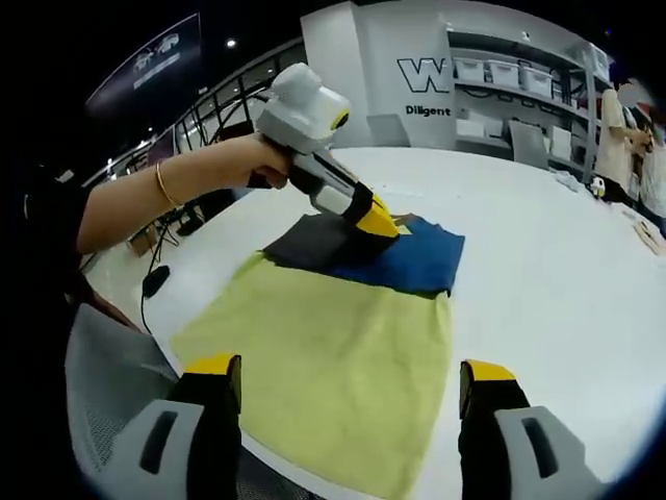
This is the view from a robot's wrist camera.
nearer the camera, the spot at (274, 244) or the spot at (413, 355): the spot at (413, 355)
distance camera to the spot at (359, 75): 1807 millimeters
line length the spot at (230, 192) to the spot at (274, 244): 2348 millimeters
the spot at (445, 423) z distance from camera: 144 millimeters
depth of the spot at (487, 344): 195 millimeters
